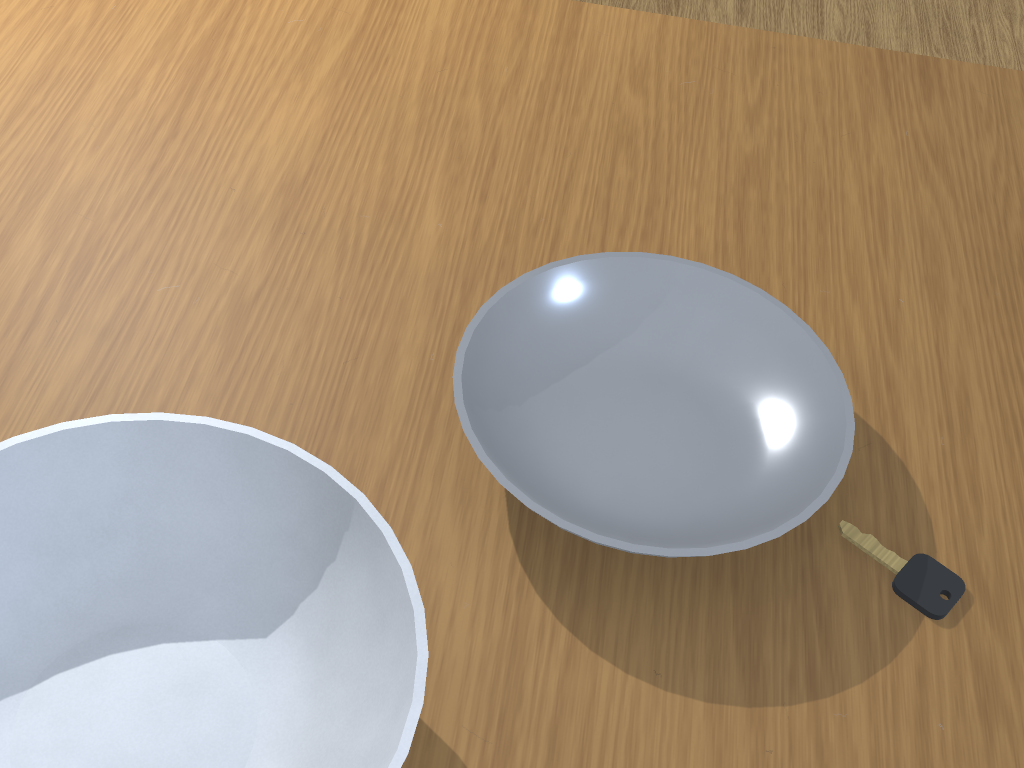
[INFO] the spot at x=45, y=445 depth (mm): 383
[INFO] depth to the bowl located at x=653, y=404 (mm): 469
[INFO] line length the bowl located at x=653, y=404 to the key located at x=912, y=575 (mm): 109
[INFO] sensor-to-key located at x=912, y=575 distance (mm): 429
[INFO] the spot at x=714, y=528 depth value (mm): 426
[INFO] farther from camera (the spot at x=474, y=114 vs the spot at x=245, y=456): spot at x=474, y=114
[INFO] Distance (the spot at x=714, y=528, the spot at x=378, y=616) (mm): 124
